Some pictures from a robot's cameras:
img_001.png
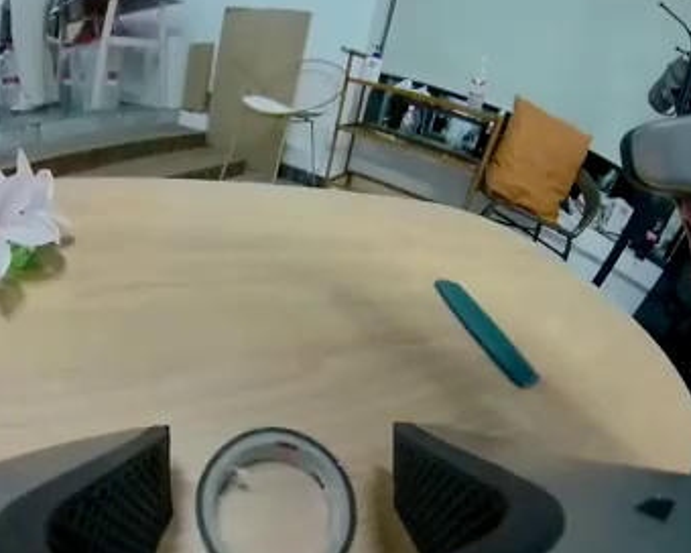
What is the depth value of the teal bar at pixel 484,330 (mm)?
229
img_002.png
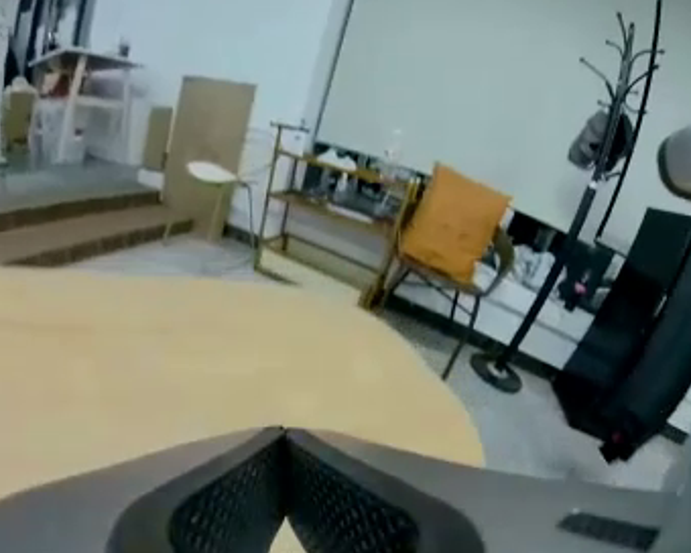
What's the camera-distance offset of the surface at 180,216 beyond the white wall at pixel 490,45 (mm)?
385
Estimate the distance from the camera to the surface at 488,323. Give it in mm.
1703
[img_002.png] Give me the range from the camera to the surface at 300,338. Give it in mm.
454
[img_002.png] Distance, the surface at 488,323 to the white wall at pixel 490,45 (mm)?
1523
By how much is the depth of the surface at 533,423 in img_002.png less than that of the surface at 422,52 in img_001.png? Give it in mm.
258
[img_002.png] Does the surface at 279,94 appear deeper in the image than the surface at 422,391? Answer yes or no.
yes
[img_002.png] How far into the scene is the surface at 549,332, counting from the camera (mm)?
1629
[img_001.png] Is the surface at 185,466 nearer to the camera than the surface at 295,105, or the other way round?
surface at 185,466
